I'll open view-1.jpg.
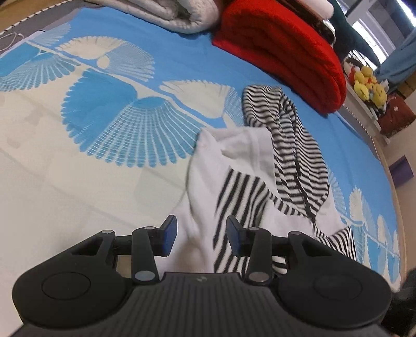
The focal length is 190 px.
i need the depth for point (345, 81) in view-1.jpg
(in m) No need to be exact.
approx. 0.52 m

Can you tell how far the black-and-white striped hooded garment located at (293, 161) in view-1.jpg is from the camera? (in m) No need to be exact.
approx. 0.38 m

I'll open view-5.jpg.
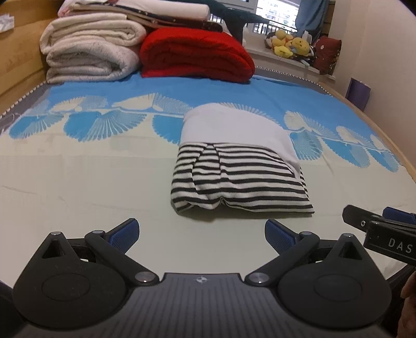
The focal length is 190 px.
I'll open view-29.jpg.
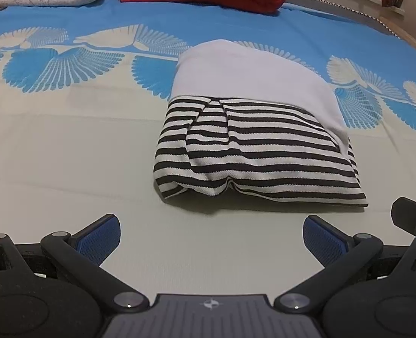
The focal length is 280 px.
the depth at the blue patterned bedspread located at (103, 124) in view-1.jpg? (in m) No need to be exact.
approx. 0.25 m

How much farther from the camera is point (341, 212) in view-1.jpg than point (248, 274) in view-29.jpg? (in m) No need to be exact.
0.15 m

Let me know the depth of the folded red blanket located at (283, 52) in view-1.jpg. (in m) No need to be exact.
approx. 0.51 m

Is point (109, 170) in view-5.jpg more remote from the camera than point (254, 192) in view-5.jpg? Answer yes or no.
yes

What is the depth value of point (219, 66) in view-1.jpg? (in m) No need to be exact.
approx. 0.48 m

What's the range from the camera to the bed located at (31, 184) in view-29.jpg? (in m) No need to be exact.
approx. 0.30 m

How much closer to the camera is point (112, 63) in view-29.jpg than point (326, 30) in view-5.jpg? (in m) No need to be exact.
0.79 m

